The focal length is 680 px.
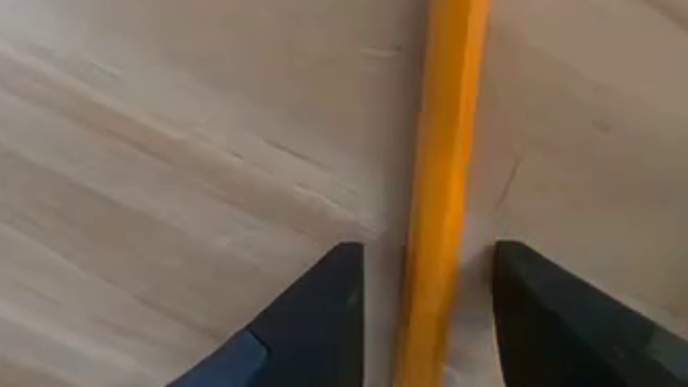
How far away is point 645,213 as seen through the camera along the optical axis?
0.105 m

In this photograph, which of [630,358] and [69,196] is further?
[69,196]

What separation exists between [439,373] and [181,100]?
0.061m

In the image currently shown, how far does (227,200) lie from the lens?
0.346 feet

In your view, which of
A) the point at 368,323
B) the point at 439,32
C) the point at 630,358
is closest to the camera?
the point at 630,358

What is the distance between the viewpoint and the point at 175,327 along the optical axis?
11.6 centimetres

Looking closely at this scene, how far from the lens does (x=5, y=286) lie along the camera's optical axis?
0.113 metres

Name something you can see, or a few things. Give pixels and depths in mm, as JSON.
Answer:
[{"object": "thin orange wooden pencil", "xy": [447, 50], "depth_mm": 91}]

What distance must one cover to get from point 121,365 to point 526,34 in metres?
0.086

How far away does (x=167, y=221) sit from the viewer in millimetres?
107

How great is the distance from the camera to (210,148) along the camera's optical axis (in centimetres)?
10.2

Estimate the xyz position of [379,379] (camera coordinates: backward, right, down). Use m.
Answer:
(-0.119, 0.006, 0.032)

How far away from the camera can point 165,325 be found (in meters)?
0.115

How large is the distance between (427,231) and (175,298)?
0.142ft

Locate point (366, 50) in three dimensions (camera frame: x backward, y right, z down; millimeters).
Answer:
(-95, 3, -20)

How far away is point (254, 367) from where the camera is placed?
67 millimetres
